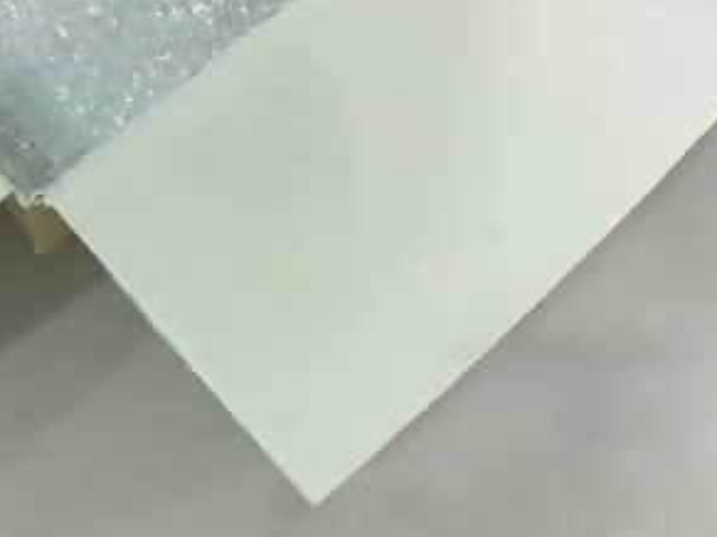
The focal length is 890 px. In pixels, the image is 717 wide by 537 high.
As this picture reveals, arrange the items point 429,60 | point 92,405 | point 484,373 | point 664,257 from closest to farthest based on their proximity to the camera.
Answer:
1. point 429,60
2. point 92,405
3. point 484,373
4. point 664,257

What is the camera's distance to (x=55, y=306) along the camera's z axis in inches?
13.93

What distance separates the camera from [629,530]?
16.41 inches

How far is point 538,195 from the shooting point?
0.260 meters

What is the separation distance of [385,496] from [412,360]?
15.3cm

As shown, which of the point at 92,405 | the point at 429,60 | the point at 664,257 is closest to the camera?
the point at 429,60

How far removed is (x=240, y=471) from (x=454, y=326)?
15.4 centimetres

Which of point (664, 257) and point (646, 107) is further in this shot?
point (664, 257)

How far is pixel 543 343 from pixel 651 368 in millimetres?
64

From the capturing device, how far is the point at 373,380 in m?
0.245

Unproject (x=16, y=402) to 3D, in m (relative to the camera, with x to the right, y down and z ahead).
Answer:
(-0.140, 0.054, 0.343)

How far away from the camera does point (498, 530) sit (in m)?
0.396

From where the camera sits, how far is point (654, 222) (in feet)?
1.461

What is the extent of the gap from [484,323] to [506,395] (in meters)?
0.161

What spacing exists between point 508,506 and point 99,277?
21.1 cm

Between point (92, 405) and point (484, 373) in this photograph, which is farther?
point (484, 373)

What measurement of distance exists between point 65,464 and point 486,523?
19.1 centimetres

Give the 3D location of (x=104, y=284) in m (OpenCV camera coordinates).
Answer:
(-0.106, 0.006, 0.363)

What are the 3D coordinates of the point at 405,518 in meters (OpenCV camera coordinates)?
(0.023, 0.109, 0.384)

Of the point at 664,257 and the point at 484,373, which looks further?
the point at 664,257

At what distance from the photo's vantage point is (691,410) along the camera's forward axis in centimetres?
43.7

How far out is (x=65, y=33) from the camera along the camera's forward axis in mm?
359

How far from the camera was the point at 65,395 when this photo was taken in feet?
1.146
